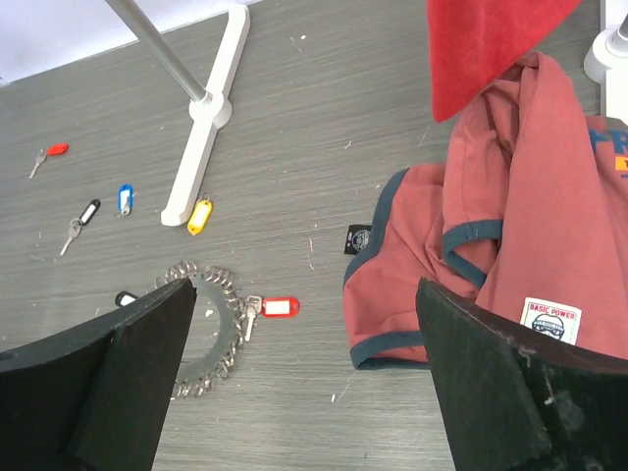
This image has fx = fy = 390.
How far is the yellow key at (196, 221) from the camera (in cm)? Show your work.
Physical size ≈ 5.1 cm
Endpoints: (191, 234), (207, 200)
Apparent size = √((207 − 191)² + (234 − 200)²) = 38 px
Depth = focal length × physical size ÷ apparent size = 390 × 5.1 ÷ 38 = 52.3 cm
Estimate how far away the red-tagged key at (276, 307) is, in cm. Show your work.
Physical size ≈ 4.5 cm
Endpoints: (262, 307), (299, 307)
Apparent size = 299 − 262 = 37 px
Depth = focal length × physical size ÷ apparent size = 390 × 4.5 ÷ 37 = 47.4 cm
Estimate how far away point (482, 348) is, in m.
0.093
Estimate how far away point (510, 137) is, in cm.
33.9
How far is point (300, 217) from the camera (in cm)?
47.6
